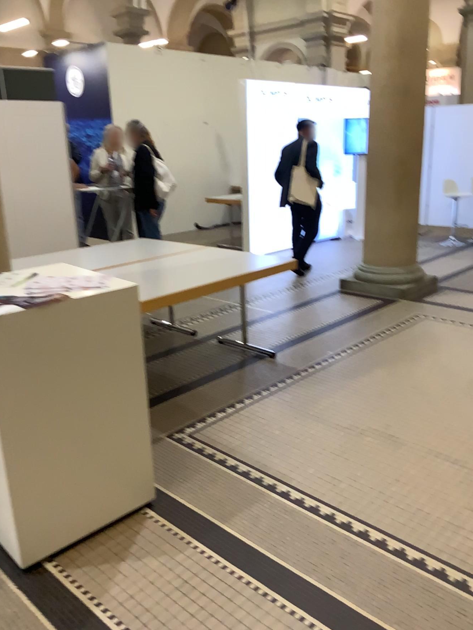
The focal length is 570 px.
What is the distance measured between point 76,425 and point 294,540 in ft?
3.15

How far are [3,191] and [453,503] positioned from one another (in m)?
3.57

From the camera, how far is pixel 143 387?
93.3 inches

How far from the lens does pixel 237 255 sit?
388 cm

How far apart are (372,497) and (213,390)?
1421 millimetres

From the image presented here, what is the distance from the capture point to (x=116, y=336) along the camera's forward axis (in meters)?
2.22

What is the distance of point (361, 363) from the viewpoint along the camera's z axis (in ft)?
13.1

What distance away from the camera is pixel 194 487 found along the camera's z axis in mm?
2615

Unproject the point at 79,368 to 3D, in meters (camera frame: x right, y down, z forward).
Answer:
(-0.59, 0.20, 2.13)

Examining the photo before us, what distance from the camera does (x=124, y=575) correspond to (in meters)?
2.10

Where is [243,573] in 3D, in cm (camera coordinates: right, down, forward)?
(2, 94, 209)

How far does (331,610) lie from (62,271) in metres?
1.71

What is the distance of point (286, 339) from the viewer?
449 centimetres

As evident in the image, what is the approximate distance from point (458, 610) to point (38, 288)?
6.13ft

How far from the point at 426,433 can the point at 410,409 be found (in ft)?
0.94

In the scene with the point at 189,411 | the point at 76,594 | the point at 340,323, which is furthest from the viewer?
the point at 340,323

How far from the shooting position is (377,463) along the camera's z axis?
2.75 meters

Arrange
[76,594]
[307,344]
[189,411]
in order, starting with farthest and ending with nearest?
[307,344], [189,411], [76,594]

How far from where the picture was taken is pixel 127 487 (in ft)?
7.88

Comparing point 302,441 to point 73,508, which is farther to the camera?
point 302,441

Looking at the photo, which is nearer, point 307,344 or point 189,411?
point 189,411

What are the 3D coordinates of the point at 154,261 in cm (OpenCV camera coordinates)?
(-53, -35, 371)
